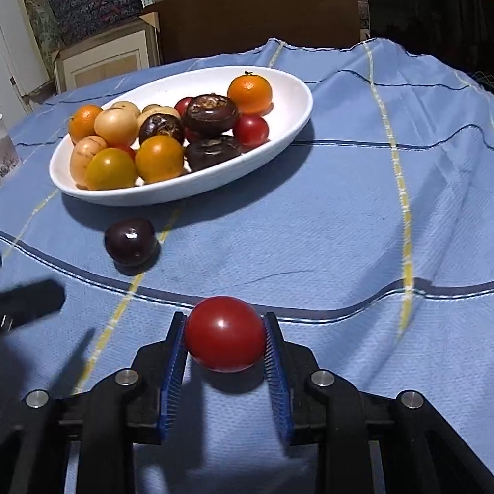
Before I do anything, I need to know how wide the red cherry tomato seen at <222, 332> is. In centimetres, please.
Around 2.9 centimetres, I'd say.

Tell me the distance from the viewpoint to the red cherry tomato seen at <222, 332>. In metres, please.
The depth is 0.101 metres.

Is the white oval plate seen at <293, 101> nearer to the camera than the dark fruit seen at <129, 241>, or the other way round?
It's the dark fruit.

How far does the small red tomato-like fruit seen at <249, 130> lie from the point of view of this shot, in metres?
About 0.222 metres from the camera.

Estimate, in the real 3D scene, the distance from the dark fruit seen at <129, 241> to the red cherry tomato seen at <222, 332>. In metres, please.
Straight line: 0.095 metres.

